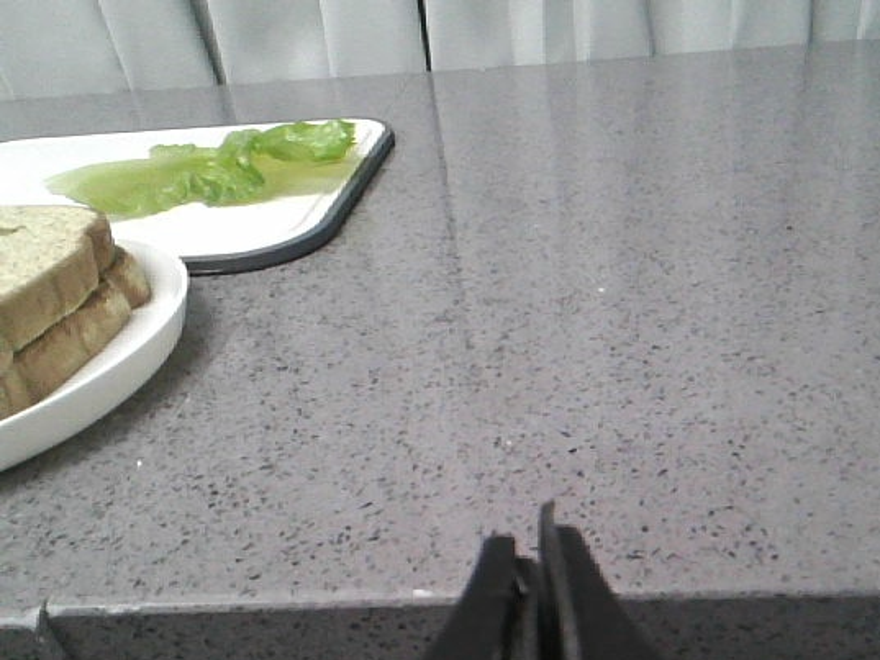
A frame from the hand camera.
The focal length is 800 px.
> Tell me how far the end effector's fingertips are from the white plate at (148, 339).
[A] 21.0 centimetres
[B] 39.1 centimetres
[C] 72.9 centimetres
[A]
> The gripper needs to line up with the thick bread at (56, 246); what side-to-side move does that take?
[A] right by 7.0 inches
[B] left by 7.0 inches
[B]
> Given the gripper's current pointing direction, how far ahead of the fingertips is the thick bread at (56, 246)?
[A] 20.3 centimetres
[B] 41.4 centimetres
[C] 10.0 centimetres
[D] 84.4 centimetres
[A]
